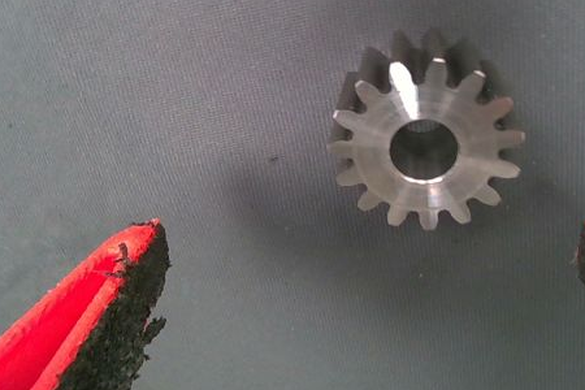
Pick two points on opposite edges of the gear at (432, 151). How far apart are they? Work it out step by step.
Actual size: about 4.1 cm
Endpoints: (361, 66), (471, 198)
Size in the image = sqrt((471 - 361)^2 + (198 - 66)^2) = 172 px
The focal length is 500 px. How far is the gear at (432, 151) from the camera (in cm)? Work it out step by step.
Depth = focal length * actual size / size in the image = 500 * 4.1 / 172 = 11.9 cm
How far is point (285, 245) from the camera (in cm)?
15.4
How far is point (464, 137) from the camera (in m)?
0.112
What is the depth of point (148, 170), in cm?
14.9
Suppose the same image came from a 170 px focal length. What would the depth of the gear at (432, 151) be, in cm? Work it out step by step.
Depth = focal length * actual size / size in the image = 170 * 4.1 / 172 = 4.1 cm
